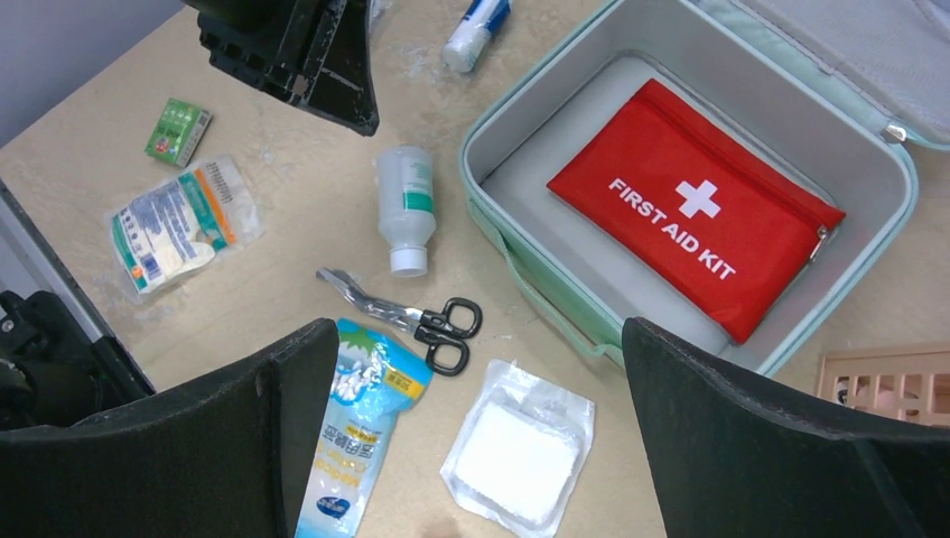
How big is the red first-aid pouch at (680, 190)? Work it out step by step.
Real span: about 18.6 cm
Edge pixels: (603, 129), (792, 278)
Span in the image = sqrt((792 - 603)^2 + (278 - 129)^2) = 241 px
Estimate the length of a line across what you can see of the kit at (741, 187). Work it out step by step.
Real span: about 30.1 cm
Edge pixels: (466, 187), (918, 187)
Span in the image = 918 - 466 = 452 px
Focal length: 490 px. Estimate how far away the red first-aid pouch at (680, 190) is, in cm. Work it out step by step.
Distance = focal length * real span / span in the image = 490 * 18.6 / 241 = 37.8 cm
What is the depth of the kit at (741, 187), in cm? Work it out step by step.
Distance = focal length * real span / span in the image = 490 * 30.1 / 452 = 32.6 cm
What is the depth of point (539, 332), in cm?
39.3
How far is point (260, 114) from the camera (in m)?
0.451
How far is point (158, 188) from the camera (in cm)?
43.6
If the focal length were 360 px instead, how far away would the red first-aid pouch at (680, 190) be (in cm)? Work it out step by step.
Distance = focal length * real span / span in the image = 360 * 18.6 / 241 = 27.8 cm
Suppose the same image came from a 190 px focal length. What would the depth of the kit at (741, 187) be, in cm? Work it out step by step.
Distance = focal length * real span / span in the image = 190 * 30.1 / 452 = 12.7 cm
